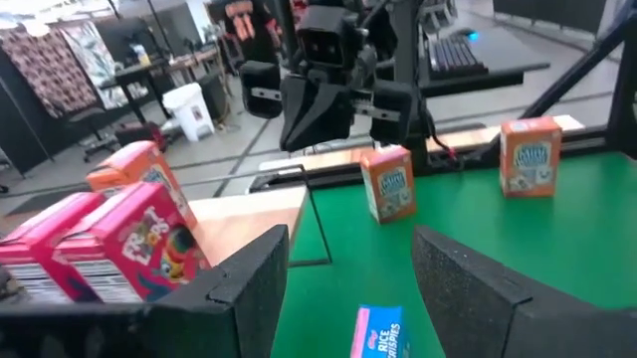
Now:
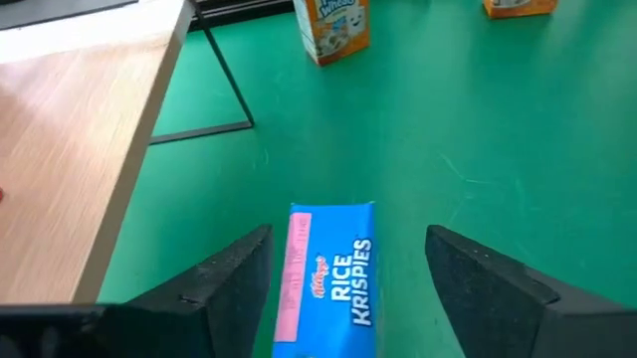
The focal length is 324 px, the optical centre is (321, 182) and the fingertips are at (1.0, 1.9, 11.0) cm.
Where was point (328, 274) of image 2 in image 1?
[377, 338]
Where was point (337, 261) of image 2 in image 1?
[382, 332]
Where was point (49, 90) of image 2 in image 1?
[236, 235]
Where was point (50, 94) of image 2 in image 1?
[237, 238]
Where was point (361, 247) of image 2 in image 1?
[394, 327]
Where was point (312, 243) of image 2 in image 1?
[369, 323]
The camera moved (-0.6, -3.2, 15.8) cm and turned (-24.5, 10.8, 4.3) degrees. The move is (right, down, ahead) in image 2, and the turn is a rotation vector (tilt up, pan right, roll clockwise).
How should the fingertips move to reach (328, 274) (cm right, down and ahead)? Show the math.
Same point in image 1: (377, 338)
Lens distortion: small
With the camera's turn undone = (377, 338) rotated by (24.5, -10.8, -4.3) degrees = (317, 186)
Shift in y = 186 - 274 = -88 px
Pixels from centre = 186 - 182 = 4 px
Depth = (focal length * move down - pixels from centre * move ahead) / shift = (324 * (-3.2) - 4 * 15.8) / (-88) = (-1036.8 - 63.2) / (-88) = -1100 / (-88) = 12.5 cm
Right of the camera = (x - centre x) * depth / focal length = (328 - 321) * 12.5 / 324 = 0.3 cm
Down from the camera = (y - centre y) * depth / focal length = (274 - 182) * 12.5 / 324 = 3.5 cm
From the fingertips = (right, down, depth) - fingertips = (0.3, 3.5, 12.5) - (1.0, 1.9, 11.0) = (-0.7, 1.6, 1.5) cm
Would closing now pinch that exact spot? no
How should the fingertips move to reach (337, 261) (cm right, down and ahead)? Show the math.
Same point in image 1: (382, 332)
Lens distortion: small
With the camera's turn undone = (382, 332) rotated by (24.5, -10.8, -4.3) degrees = (322, 180)
Shift in y = 180 - 261 = -81 px
Pixels from centre = 180 - 182 = -2 px
Depth = (focal length * move down - pixels from centre * move ahead) / shift = (324 * (-3.2) - (-2) * 15.8) / (-81) = (-1036.8 - (-31.6)) / (-81) = -1005.2 / (-81) = 12.4 cm
Right of the camera = (x - centre x) * depth / focal length = (337 - 321) * 12.4 / 324 = 0.6 cm
Down from the camera = (y - centre y) * depth / focal length = (261 - 182) * 12.4 / 324 = 3.0 cm
From the fingertips = (right, down, depth) - fingertips = (0.6, 3.0, 12.4) - (1.0, 1.9, 11.0) = (-0.4, 1.1, 1.4) cm
Would closing now pinch that exact spot? maybe
